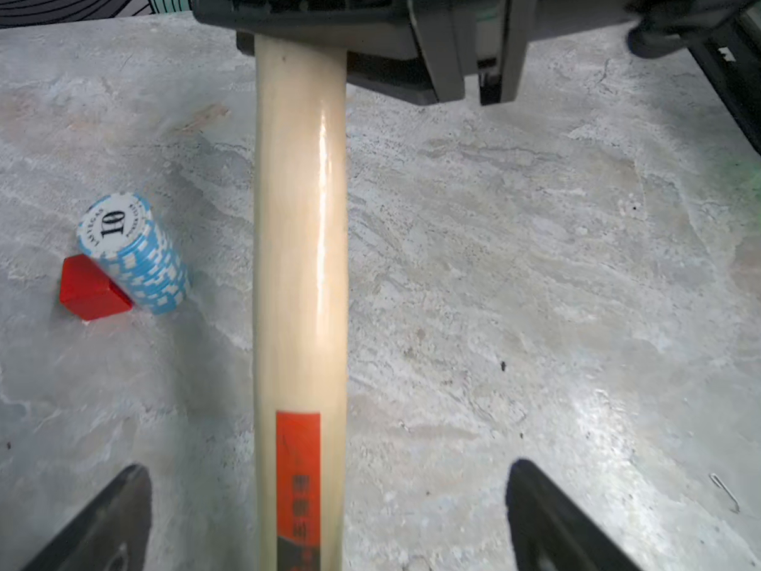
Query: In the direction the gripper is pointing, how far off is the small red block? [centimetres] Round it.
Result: Around 16 centimeters.
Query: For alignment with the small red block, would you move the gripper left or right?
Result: Left.
